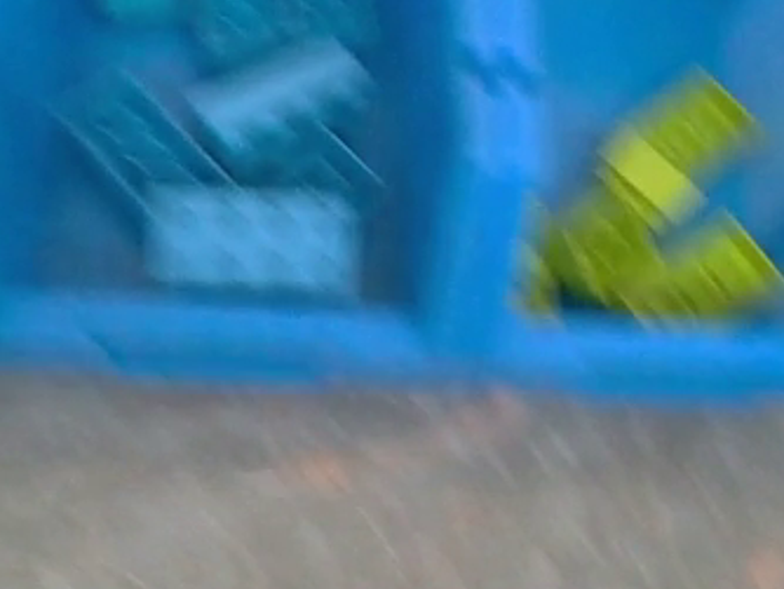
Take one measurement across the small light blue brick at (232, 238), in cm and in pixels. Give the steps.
Real size ≈ 6.9 cm
Endpoints: (147, 233), (358, 246)
Apparent size = √((358 − 147)² + (246 − 233)²) = 211 px
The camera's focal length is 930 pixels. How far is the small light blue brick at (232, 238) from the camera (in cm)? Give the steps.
Distance from the camera = focal length × real size ÷ apparent size = 930 × 6.9 ÷ 211 = 30.4 cm
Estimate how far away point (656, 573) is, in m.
0.325
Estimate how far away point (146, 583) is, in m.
0.302
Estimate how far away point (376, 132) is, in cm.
37.4
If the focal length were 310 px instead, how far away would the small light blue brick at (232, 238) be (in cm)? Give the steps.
Distance from the camera = focal length × real size ÷ apparent size = 310 × 6.9 ÷ 211 = 10.1 cm
